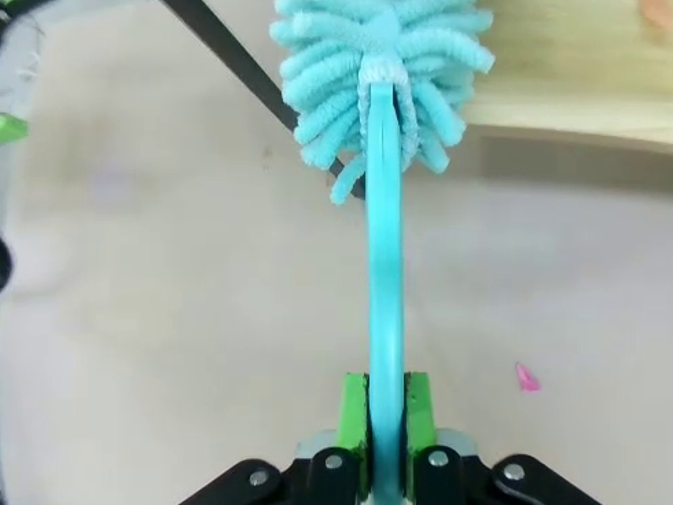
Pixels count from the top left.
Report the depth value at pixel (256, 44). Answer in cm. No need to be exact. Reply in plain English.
Estimated at 42cm.
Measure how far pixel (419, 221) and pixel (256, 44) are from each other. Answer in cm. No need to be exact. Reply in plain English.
It comes to 22cm.
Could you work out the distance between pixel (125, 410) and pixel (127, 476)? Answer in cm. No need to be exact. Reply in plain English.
Approximately 7cm.
